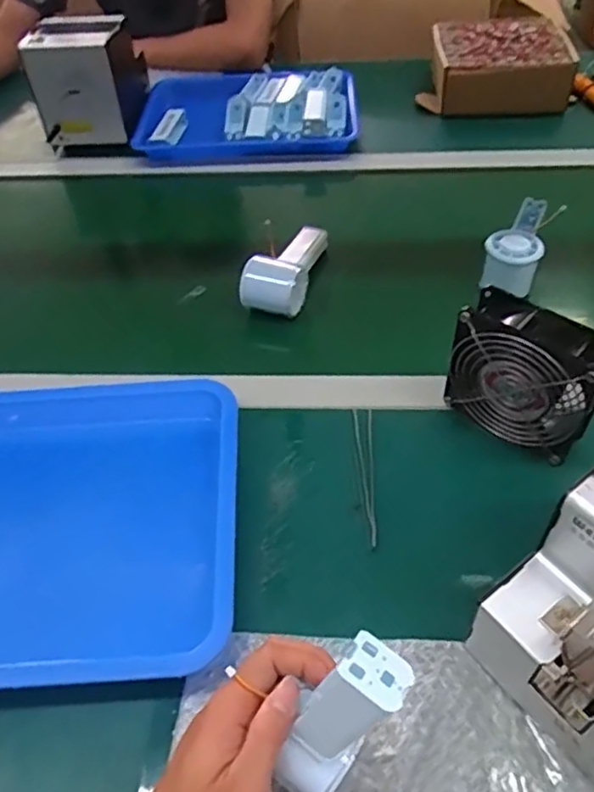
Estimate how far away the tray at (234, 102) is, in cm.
99.0
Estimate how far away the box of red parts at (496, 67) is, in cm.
101.0
